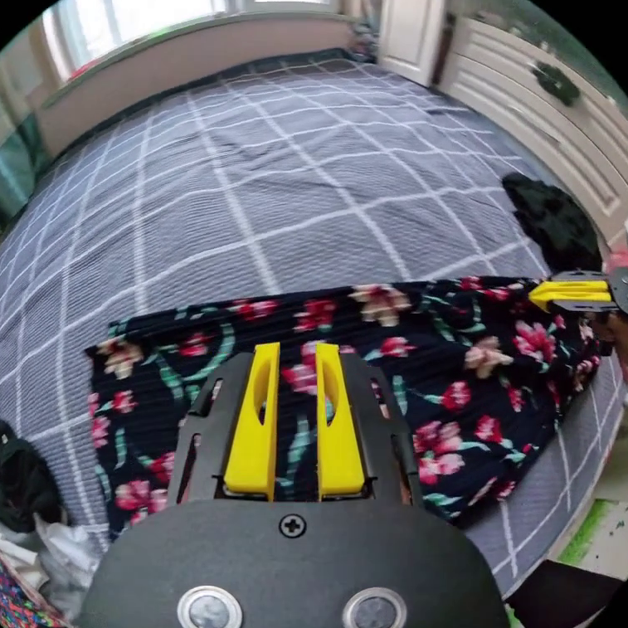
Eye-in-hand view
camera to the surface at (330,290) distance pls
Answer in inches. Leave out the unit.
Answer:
11.7
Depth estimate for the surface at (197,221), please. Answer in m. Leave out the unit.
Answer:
0.351
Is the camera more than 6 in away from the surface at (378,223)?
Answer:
Yep
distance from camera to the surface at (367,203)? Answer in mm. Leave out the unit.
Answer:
386
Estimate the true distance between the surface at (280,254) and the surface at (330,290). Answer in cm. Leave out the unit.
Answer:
9.6
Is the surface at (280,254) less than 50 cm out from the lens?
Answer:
Yep
